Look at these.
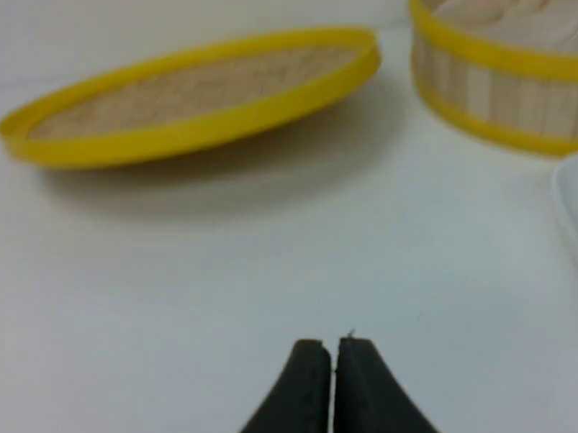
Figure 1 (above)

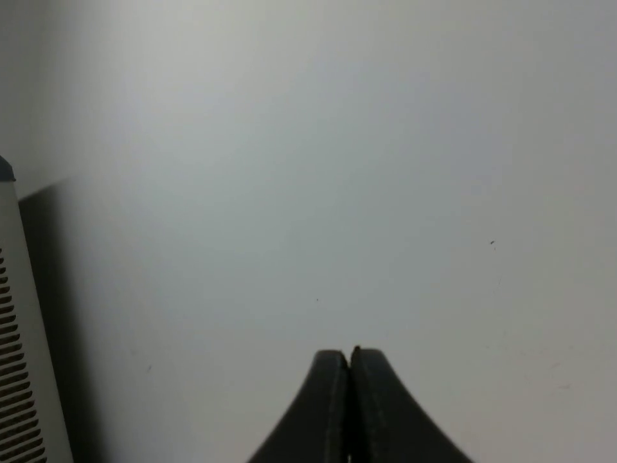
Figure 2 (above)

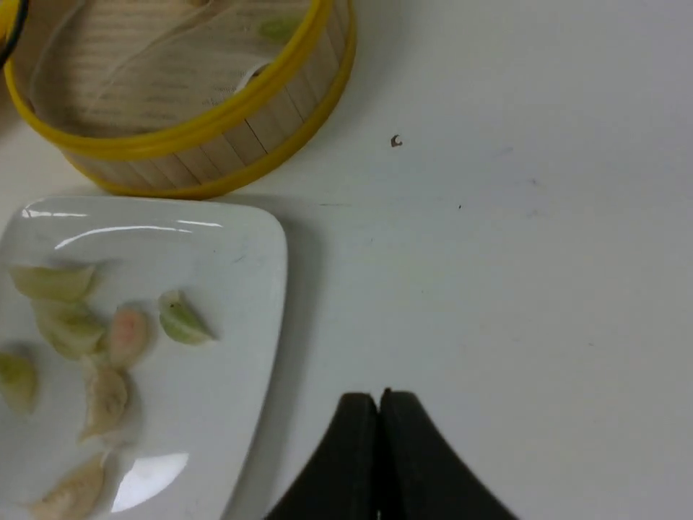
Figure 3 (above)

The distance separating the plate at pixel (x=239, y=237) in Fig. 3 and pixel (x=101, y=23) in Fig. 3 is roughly 23.9 centimeters.
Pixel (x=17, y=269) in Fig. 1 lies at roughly 39.2 centimeters from the camera.
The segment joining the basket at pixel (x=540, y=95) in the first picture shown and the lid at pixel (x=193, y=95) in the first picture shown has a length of 25.5 centimeters.
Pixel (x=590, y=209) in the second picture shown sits 57.2 centimeters from the camera.
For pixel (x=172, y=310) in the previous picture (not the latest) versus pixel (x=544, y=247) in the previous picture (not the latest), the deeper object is pixel (x=172, y=310) in the previous picture (not the latest).
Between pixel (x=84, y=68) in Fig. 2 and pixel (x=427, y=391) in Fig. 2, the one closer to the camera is pixel (x=427, y=391) in Fig. 2.
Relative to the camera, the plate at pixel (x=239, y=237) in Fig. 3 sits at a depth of 44.8 centimeters.
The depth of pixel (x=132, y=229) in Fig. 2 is 103.4 centimeters.
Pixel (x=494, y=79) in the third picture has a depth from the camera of 46.5 centimeters.
